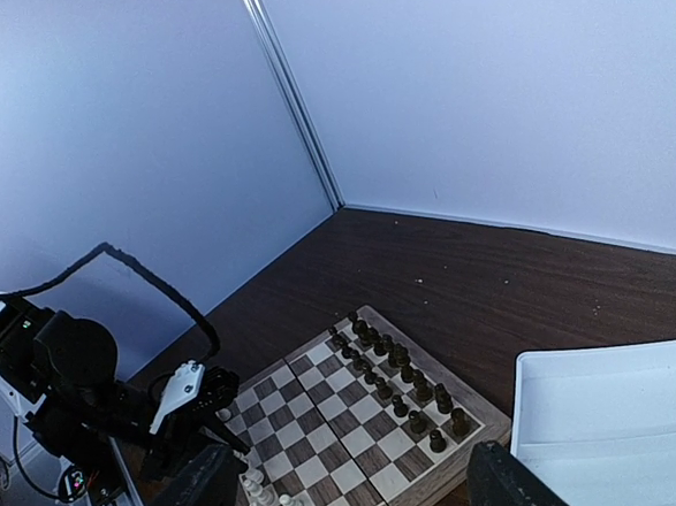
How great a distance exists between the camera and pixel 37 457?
1.719 ft

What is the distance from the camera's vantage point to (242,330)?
2.182 ft

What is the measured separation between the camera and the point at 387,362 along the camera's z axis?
17.99 inches

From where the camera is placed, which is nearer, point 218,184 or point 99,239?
point 99,239

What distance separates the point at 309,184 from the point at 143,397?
2.360 feet

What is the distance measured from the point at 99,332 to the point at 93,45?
0.604m

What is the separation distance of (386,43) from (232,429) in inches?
26.06

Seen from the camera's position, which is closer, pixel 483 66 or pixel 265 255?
pixel 483 66

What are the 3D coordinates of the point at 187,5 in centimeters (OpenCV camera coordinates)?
(-31.9, -52.0, 66.5)

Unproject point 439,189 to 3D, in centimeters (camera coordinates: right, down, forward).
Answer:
(19.8, -12.6, 74.3)

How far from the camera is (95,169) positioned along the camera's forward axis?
619mm

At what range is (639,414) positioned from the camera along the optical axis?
11.14 inches

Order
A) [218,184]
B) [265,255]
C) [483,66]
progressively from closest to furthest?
[483,66] < [218,184] < [265,255]

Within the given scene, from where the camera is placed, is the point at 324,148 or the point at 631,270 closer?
the point at 631,270

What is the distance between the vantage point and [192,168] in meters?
0.754

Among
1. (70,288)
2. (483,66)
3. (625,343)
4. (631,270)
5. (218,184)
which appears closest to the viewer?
(625,343)

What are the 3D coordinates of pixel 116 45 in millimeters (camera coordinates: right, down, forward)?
(-425, -398, 594)

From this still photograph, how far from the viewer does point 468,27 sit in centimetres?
50.5

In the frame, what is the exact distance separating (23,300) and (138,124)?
18.55 inches

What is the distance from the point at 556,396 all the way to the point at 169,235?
718 mm

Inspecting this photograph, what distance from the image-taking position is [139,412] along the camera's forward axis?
0.308 m

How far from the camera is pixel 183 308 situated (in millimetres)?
753

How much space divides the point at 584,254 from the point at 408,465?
0.404 m
